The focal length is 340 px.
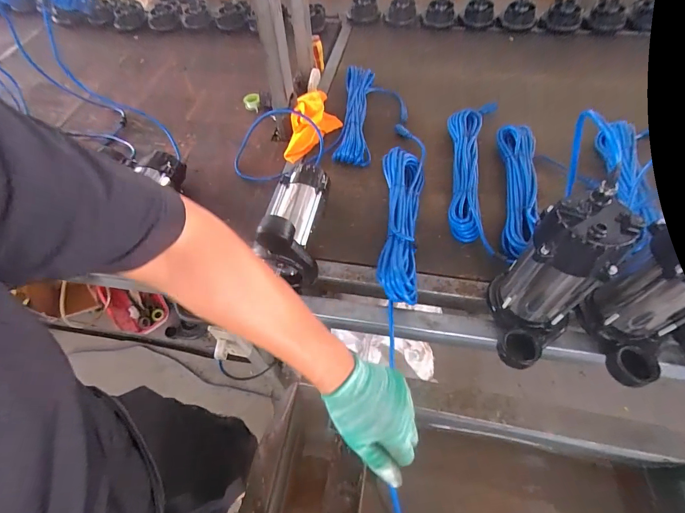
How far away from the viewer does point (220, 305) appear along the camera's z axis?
0.339 metres

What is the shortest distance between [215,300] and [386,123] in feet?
2.209

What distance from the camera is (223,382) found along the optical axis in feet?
4.194

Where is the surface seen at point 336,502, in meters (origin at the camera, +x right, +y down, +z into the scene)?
(-0.008, 0.318, 0.437)

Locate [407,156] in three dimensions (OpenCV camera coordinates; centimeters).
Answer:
(13.6, -21.1, 71.3)

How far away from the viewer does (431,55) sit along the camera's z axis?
108.9cm

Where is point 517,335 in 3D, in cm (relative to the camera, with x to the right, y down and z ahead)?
(27.1, 12.3, 52.7)

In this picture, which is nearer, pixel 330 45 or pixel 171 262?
pixel 171 262

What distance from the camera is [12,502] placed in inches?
7.90

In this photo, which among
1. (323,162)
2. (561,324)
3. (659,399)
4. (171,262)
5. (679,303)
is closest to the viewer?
(171,262)

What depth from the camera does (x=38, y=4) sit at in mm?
589

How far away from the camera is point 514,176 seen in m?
0.682

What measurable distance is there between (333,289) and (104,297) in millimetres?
1095

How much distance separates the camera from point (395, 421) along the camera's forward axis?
37.6 cm

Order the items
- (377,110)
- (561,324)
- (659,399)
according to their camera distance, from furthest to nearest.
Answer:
(659,399), (377,110), (561,324)

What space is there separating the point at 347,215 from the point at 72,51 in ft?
3.691

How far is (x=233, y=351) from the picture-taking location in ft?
2.669

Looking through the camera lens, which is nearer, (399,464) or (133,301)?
(399,464)

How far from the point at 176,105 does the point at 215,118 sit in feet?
0.822

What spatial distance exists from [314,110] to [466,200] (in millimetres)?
415

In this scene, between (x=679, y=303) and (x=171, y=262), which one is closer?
(x=171, y=262)

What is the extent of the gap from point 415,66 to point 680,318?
0.967 metres

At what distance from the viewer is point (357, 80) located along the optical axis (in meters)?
0.861
